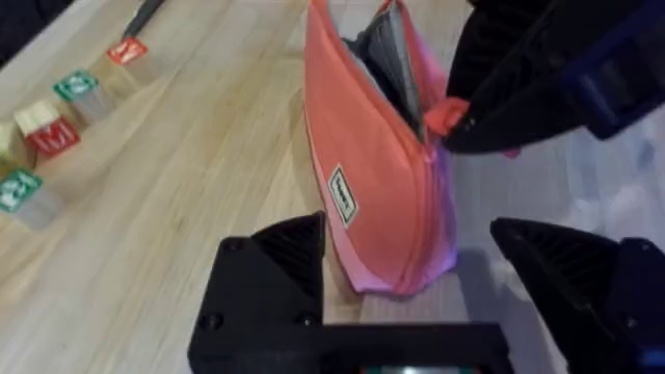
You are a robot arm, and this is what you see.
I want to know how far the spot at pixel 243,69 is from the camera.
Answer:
37.3 cm
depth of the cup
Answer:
I don't see any cup in this image.
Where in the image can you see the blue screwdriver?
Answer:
This image doesn't seem to have a blue screwdriver in it.
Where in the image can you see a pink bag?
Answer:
363,178
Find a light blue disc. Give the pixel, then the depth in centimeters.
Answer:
This photo doesn't show any light blue disc.
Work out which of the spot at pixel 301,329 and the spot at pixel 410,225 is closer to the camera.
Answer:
The spot at pixel 301,329
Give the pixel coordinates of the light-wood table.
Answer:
208,156
